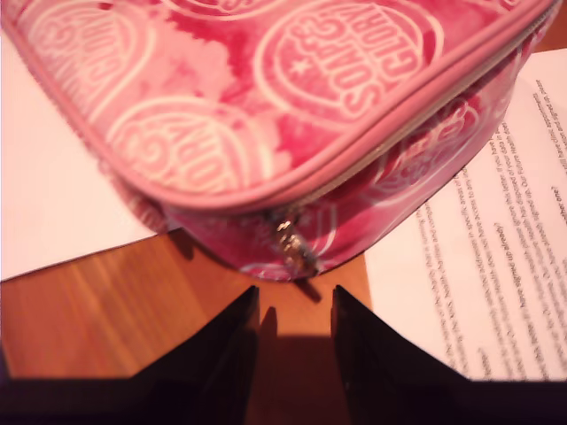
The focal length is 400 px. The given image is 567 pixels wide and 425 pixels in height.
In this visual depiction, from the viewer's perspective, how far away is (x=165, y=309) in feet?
0.62

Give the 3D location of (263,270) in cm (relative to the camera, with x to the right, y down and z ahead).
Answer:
(-1.0, 2.2, 16.1)

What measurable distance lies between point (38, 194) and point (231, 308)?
170 millimetres

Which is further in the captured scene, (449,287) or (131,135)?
(449,287)

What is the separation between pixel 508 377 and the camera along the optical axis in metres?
0.16

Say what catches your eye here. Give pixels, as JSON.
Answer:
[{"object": "metal slider", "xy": [292, 242]}]

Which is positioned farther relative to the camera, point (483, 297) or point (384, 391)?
point (483, 297)

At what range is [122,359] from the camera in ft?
0.60

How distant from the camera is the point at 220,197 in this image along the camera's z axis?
0.320 feet

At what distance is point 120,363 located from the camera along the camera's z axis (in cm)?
18.2

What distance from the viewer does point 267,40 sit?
4.67 inches

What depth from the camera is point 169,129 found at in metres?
0.11

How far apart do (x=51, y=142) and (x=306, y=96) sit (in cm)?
19.6

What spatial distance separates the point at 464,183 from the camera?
201 mm

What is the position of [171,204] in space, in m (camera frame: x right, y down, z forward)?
(-0.029, -0.003, 0.099)

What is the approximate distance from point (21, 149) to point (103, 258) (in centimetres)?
9.5

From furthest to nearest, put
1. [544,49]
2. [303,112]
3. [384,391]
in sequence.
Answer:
[544,49]
[303,112]
[384,391]

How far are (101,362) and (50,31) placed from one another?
0.450ft
